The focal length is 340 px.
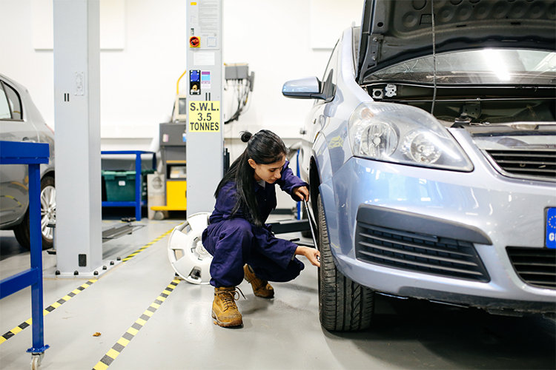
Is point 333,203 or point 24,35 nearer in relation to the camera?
point 333,203

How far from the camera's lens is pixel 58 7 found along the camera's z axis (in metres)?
2.17

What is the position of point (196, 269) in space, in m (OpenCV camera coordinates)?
(-0.51, 0.52, 2.11)

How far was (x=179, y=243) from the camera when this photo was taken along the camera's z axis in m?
2.10

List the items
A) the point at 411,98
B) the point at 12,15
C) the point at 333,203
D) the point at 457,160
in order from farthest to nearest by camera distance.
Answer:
the point at 12,15
the point at 411,98
the point at 333,203
the point at 457,160

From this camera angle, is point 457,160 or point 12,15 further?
point 12,15

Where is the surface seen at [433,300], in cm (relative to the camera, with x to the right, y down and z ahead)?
(46, 34, 101)

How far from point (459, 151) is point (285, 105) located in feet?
14.3

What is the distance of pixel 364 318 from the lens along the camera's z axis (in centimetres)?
141

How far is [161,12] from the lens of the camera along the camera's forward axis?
5.28 meters

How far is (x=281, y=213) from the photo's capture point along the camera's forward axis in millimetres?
4855

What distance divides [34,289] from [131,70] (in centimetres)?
483

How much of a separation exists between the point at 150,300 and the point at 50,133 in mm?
1972

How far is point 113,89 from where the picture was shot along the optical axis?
17.4 ft

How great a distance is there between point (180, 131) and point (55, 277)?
8.76 feet

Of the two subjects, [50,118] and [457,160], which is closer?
[457,160]

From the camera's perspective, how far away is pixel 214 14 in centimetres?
228

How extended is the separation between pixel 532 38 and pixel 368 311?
142 centimetres

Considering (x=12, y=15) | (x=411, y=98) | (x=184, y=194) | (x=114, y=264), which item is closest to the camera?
(x=411, y=98)

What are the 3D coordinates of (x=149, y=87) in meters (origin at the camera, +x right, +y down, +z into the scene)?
(-1.99, -1.51, 5.28)

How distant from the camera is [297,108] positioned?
203 inches

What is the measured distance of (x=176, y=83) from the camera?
5.28 m

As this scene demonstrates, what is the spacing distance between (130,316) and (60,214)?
1.02m
